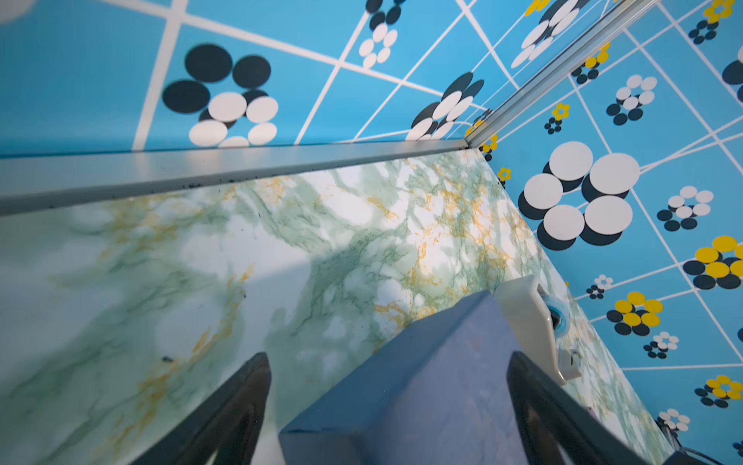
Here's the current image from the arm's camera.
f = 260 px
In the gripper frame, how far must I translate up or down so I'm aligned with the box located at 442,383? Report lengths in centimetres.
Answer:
Down: 3.2 cm
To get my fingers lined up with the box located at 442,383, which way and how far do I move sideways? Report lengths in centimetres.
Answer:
Right: 2.6 cm
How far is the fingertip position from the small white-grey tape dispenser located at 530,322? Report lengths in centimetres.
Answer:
27.7 cm
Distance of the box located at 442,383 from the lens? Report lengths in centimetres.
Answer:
12.1 cm
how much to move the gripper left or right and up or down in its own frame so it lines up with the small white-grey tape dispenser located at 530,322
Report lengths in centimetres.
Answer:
Right: 16.9 cm / down: 15.3 cm
